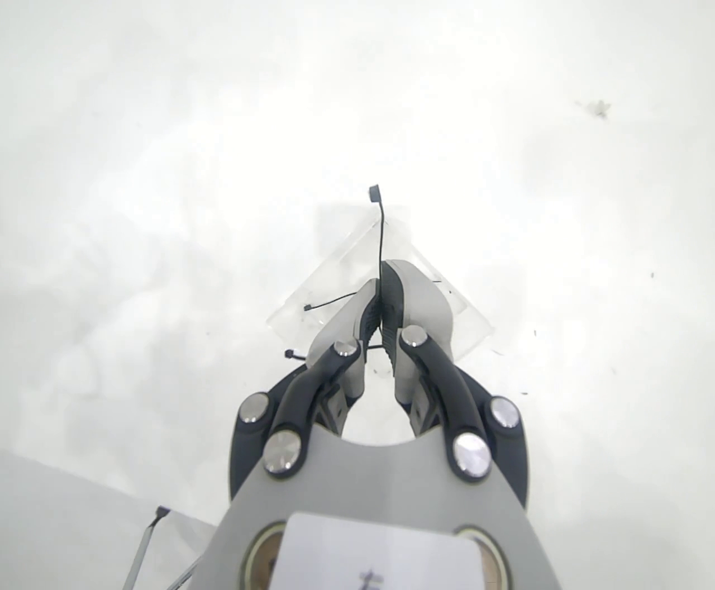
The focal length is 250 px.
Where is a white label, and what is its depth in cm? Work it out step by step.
Pixel: (324, 552)
Edge pixels: (279, 551), (479, 551)
Span in pixels = 479 − 279 = 200 px
Real span ≈ 3.7 cm
Distance from the camera = focal length × real span / span in pixels = 250 × 3.7 / 200 = 4.6 cm
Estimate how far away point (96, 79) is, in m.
0.176
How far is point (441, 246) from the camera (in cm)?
17.2
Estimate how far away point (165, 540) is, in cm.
108.8
